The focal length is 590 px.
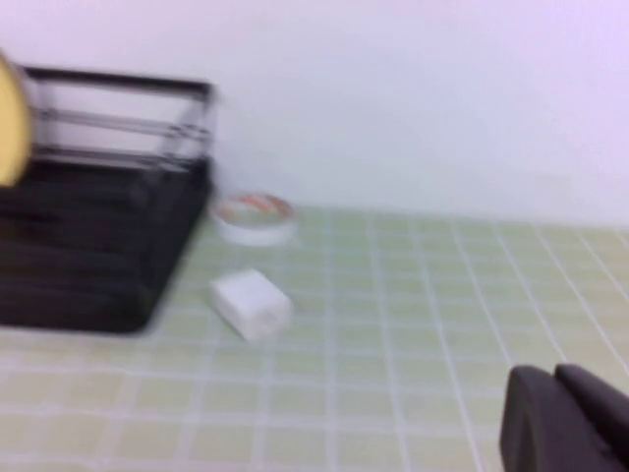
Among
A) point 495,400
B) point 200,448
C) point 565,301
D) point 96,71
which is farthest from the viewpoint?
point 96,71

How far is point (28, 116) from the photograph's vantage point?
1.928 ft

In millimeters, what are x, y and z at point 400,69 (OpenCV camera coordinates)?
(91, -186, 620)

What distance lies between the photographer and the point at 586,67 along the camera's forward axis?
1.998ft

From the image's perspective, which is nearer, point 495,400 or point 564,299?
point 495,400

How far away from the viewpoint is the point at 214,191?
27.19 inches

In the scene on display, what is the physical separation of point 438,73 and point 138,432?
0.45 metres

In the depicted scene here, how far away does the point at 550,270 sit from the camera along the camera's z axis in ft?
1.99

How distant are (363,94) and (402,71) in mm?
47

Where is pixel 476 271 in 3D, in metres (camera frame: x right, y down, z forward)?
(0.163, 0.023, 0.594)

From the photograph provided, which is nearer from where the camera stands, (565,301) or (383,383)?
(383,383)

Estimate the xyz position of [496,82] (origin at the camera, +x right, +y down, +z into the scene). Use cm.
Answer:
(19.1, -17.3, 62.2)

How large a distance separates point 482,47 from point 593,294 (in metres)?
0.27

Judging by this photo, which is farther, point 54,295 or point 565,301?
point 565,301

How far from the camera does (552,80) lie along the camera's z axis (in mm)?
618

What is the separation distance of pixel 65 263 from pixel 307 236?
0.24 m

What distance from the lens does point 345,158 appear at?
67.2cm

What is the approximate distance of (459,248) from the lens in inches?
24.85

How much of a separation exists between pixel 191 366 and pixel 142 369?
0.04m

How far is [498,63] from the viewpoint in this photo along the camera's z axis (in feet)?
2.01

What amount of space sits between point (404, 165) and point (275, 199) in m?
0.15

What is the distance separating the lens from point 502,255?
0.63 metres

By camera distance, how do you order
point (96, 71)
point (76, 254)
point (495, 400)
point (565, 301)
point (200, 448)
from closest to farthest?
point (200, 448) → point (495, 400) → point (76, 254) → point (565, 301) → point (96, 71)
